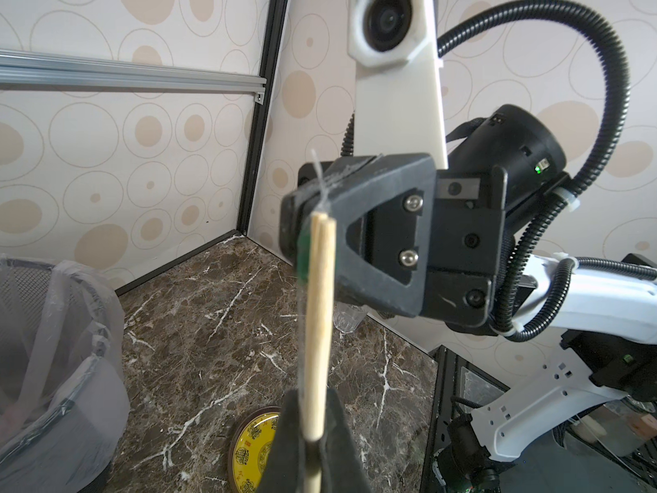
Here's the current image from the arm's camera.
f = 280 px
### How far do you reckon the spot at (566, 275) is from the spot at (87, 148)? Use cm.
67.4

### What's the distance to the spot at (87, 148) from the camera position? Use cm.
44.9

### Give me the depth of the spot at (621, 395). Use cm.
33.5

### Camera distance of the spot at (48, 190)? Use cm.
42.6

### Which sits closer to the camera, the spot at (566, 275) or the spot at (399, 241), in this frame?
spot at (399, 241)

